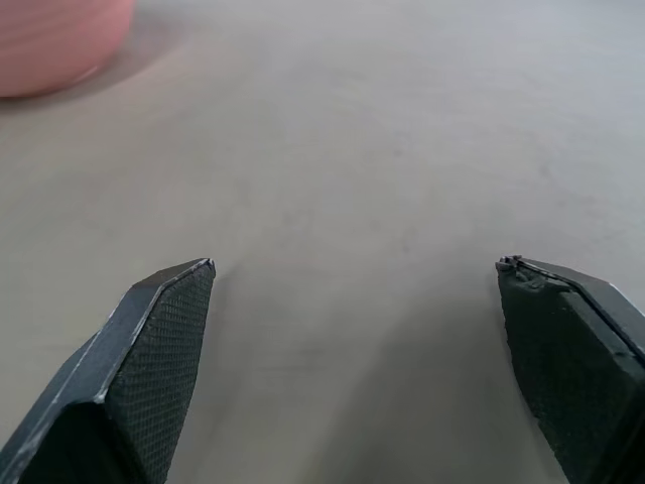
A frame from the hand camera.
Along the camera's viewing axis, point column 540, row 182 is 13cm out.
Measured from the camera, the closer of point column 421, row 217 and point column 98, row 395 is point column 98, row 395.
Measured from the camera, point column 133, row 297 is 7cm away.
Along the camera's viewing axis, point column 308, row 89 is 17cm out.
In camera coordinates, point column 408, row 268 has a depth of 11cm.
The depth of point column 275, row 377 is 9cm.
